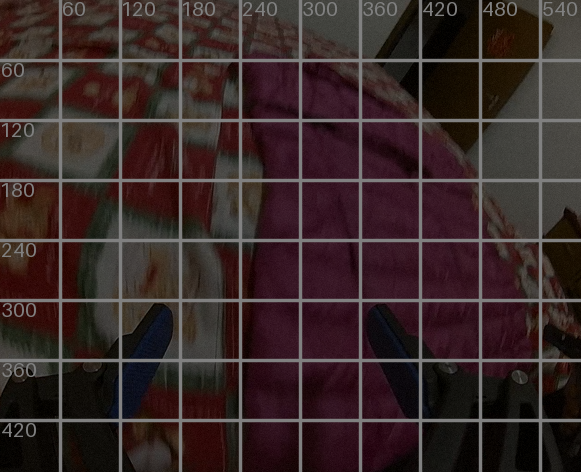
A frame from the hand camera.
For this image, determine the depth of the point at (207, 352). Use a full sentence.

Seen from the camera, the point at (207, 352) lies at a depth of 13.5 cm.

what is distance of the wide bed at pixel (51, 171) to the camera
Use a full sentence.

The wide bed at pixel (51, 171) lies at roughly 13.0 cm from the camera.

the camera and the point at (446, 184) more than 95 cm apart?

No

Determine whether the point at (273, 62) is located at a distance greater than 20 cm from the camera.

Yes

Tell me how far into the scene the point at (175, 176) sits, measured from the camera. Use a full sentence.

The point at (175, 176) is at a depth of 18.4 cm.

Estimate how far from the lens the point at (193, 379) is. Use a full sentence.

Seen from the camera, the point at (193, 379) lies at a depth of 12.3 cm.

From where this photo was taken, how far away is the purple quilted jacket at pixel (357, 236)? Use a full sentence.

From the viewpoint of this photo, the purple quilted jacket at pixel (357, 236) is 22.3 cm away.

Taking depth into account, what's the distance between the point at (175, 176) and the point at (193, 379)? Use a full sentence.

Going straight from the point at (175, 176) to the point at (193, 379) covers 13.4 cm.

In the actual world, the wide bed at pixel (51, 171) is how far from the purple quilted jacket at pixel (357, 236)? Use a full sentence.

Between the wide bed at pixel (51, 171) and the purple quilted jacket at pixel (357, 236), the distance is 23.1 cm.

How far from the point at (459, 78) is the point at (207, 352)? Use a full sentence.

The distance separating the point at (207, 352) and the point at (459, 78) is roughly 307.7 cm.

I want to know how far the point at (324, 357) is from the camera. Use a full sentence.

The estimated depth of the point at (324, 357) from the camera is 14.4 cm.

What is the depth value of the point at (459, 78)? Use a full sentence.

The camera sees the point at (459, 78) at a depth of 210.6 cm.

